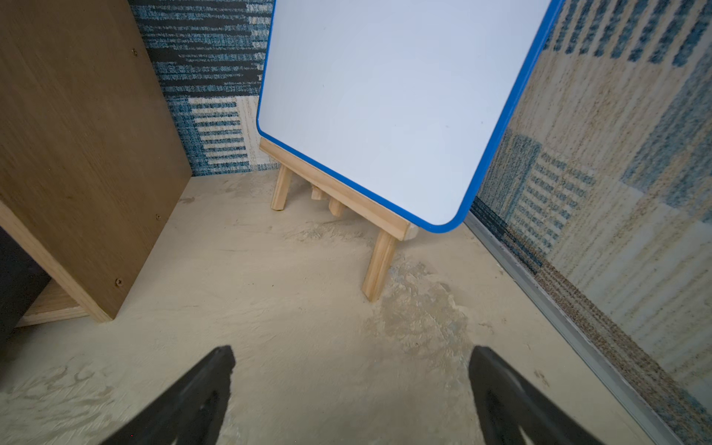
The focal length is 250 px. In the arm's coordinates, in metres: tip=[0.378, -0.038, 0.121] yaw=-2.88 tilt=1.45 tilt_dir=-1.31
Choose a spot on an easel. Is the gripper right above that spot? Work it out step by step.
Easel: at (385, 108)
Where the gripper would land: below the picture
Error right in the picture ≈ 0.024 m
Error up in the picture ≈ 0.172 m
Picture right, in the arm's axes = (cos(yaw), sin(yaw)) = (cos(-2.88), sin(-2.88)) = (-0.966, -0.259)
Picture up, in the arm's axes = (-sin(yaw), cos(yaw)) = (0.259, -0.966)
Move = error right × picture right + error up × picture up = 0.024 × (-0.966, -0.259) + 0.172 × (0.259, -0.966) = (0.021, -0.172) m
Goal = tip + move = (0.378, -0.038) + (0.021, -0.172) = (0.399, -0.210) m
Length of the move = √(0.021² + (-0.172)²) = 0.173 m
Lined up (within 0.02 m)? 0.173 ≥ 0.02, so no
